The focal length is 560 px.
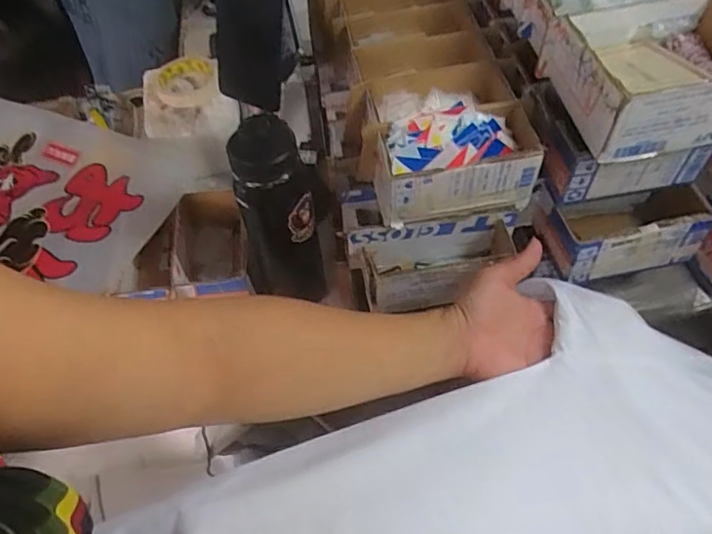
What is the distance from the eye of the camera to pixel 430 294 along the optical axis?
23.59 inches

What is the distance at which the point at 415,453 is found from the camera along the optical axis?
0.466m

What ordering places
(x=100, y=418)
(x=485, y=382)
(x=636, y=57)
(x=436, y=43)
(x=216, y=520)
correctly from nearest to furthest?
(x=100, y=418)
(x=216, y=520)
(x=485, y=382)
(x=636, y=57)
(x=436, y=43)

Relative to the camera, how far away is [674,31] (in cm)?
56.6

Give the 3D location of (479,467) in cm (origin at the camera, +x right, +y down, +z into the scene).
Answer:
(10.1, 16.4, 45.9)

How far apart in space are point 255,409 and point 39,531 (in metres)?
0.162

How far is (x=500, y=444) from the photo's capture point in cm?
46.5

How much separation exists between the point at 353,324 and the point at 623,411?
0.243m

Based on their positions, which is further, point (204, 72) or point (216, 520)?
point (204, 72)

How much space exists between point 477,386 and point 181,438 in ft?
2.246

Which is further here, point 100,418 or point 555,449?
point 555,449

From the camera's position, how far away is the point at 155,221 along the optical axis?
2.302 feet

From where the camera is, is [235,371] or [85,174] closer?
[235,371]

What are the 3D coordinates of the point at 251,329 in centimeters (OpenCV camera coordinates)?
(-7.3, 4.4, 39.3)

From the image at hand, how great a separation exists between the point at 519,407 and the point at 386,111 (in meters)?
0.352

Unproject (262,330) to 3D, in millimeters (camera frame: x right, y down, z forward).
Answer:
(-66, 45, 398)

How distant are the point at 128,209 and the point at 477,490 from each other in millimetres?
557

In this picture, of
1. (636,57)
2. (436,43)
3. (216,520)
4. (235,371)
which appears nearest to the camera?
(235,371)

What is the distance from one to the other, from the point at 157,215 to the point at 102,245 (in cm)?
8.5

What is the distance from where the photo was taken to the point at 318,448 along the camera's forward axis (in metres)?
0.492

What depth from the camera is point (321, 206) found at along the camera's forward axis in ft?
2.826

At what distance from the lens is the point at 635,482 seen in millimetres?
452

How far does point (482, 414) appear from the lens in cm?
47.5
